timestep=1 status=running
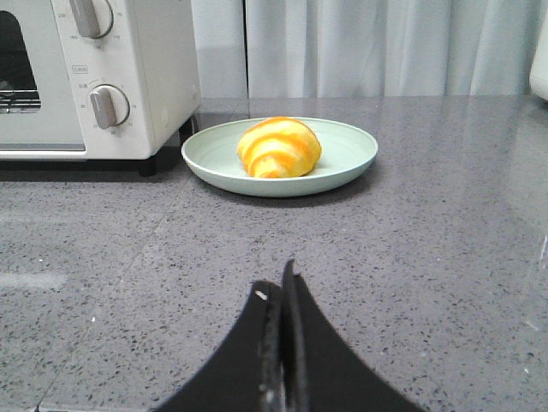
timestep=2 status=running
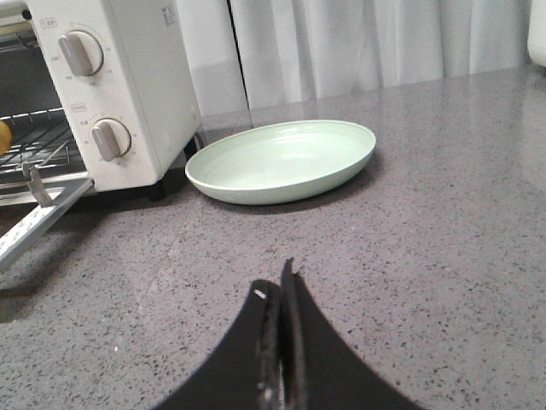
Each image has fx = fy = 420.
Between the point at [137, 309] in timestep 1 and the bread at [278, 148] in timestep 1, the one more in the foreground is the point at [137, 309] in timestep 1.
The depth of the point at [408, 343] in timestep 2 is 21.3 centimeters.
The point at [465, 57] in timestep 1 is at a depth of 69.2 centimeters.
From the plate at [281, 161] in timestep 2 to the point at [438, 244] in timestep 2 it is 22.4 centimeters.
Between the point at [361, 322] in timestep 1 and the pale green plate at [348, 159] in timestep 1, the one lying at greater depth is the pale green plate at [348, 159] in timestep 1.
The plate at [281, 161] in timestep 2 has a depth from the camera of 47.3 centimeters.
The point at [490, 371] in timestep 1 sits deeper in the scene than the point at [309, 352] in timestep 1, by 12.5 centimeters.
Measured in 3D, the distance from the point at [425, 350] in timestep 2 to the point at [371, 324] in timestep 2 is 3.1 centimeters.
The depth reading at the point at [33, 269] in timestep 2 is 35.1 centimeters.
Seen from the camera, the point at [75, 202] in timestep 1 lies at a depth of 38.1 centimeters.
